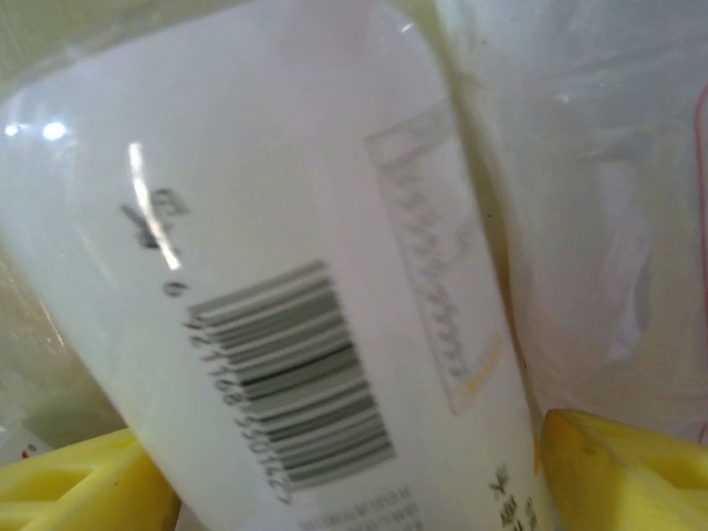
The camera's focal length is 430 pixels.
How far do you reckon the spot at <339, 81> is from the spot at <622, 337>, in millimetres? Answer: About 131 millimetres.
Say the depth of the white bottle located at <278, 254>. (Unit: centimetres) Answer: Roughly 4.0 centimetres from the viewpoint.
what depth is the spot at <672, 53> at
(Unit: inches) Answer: 4.3 inches.
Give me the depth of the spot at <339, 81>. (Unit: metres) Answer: Around 0.042 metres.
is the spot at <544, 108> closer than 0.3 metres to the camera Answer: Yes.
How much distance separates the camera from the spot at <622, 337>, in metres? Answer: It's roughly 0.134 metres from the lens.
